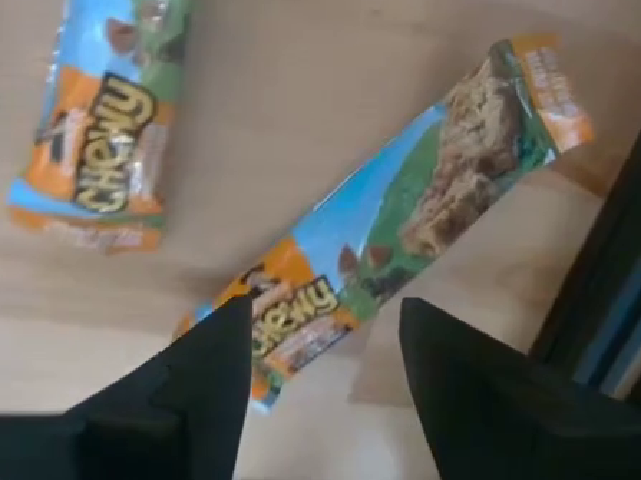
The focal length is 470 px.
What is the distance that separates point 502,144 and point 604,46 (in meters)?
0.04

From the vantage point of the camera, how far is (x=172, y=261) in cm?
14.2

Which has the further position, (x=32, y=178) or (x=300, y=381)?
(x=300, y=381)

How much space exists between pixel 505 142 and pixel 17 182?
0.13 metres

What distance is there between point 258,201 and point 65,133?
0.06m

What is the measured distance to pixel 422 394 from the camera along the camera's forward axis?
0.283ft

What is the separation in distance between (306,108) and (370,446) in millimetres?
140

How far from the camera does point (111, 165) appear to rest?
11.1 centimetres

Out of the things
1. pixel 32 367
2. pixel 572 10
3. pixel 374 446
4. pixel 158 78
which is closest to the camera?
pixel 158 78

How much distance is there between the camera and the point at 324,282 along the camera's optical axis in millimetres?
136

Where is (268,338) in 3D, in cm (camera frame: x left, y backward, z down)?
(1.6, -14.0, 3.0)

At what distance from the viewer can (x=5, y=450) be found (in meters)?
0.03

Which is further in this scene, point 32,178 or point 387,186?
point 387,186

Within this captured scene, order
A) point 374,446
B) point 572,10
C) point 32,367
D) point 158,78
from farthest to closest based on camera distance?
point 374,446 > point 32,367 > point 572,10 > point 158,78

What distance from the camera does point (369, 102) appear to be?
13.0cm

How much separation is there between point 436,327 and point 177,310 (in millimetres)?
96

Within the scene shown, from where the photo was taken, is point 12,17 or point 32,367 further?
point 32,367

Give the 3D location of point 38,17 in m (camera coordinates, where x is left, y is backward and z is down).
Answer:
(0.069, -0.106, -0.054)

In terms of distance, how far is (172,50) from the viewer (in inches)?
4.00

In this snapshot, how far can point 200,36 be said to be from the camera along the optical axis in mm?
115

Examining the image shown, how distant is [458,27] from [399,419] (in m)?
0.14

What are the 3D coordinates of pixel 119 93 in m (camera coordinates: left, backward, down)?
(0.047, -0.103, -0.034)

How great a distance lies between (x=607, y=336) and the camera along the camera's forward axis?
161 millimetres
